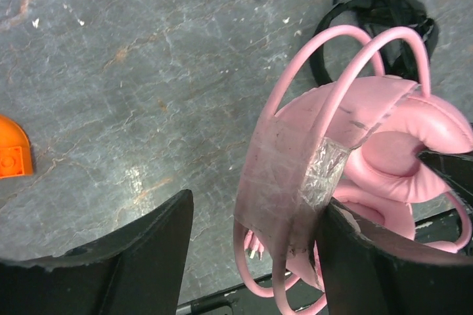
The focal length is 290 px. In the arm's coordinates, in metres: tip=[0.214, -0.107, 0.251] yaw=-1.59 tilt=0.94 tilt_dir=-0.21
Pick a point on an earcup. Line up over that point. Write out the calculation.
Earcup: pixel (427, 124)
Spot straight below the gripper: (251, 193)
Error right in the picture ≈ 0.123 m
Error up in the picture ≈ 0.041 m
Picture right, in the arm's axes = (cos(yaw), sin(yaw)) = (cos(-1.59), sin(-1.59)) = (-0.019, -1.000)
Picture up, in the arm's axes = (-sin(yaw), cos(yaw)) = (1.000, -0.019)
Move = error right × picture right + error up × picture up = 0.123 × (-0.019, -1.000) + 0.041 × (1.000, -0.019) = (0.039, -0.124) m
Goal = tip + move = (0.214, -0.107) + (0.039, -0.124) = (0.253, -0.231) m
Length of the move = √(0.039² + (-0.124)²) = 0.130 m
Already lined up (within 0.02 m)? 0.130 ≥ 0.02, so no
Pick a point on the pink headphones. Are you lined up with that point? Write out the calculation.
Pink headphones: pixel (366, 118)
Spot straight below the gripper: (251, 193)
Error right in the picture ≈ 0.041 m
Error up in the picture ≈ 0.034 m
Picture right, in the arm's axes = (cos(yaw), sin(yaw)) = (cos(-1.59), sin(-1.59)) = (-0.019, -1.000)
Picture up, in the arm's axes = (-sin(yaw), cos(yaw)) = (1.000, -0.019)
Move = error right × picture right + error up × picture up = 0.041 × (-0.019, -1.000) + 0.034 × (1.000, -0.019) = (0.033, -0.042) m
Goal = tip + move = (0.214, -0.107) + (0.033, -0.042) = (0.247, -0.149) m
Length of the move = √(0.033² + (-0.042)²) = 0.053 m
Lined up (within 0.02 m)? 0.053 ≥ 0.02, so no
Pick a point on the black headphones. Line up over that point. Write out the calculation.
Black headphones: pixel (387, 13)
Spot straight below the gripper: (251, 193)
Error right in the picture ≈ 0.233 m
Error up in the picture ≈ 0.222 m
Picture right, in the arm's axes = (cos(yaw), sin(yaw)) = (cos(-1.59), sin(-1.59)) = (-0.019, -1.000)
Picture up, in the arm's axes = (-sin(yaw), cos(yaw)) = (1.000, -0.019)
Move = error right × picture right + error up × picture up = 0.233 × (-0.019, -1.000) + 0.222 × (1.000, -0.019) = (0.218, -0.237) m
Goal = tip + move = (0.214, -0.107) + (0.218, -0.237) = (0.432, -0.344) m
Length of the move = √(0.218² + (-0.237)²) = 0.322 m
Already lined up (within 0.02 m)? 0.322 ≥ 0.02, so no
